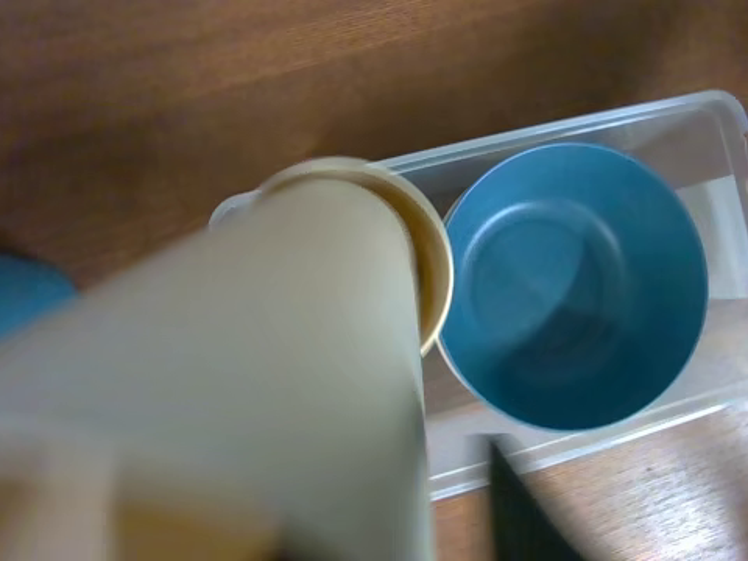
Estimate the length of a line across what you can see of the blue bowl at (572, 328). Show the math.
Real size ~ 16.7 cm
Edge pixels: (566, 428), (584, 145)
Size in pixels = sqrt((584 - 566)**2 + (428 - 145)**2) = 284 px
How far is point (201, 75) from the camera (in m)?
0.36
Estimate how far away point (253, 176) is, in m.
0.36
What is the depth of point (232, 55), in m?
0.36
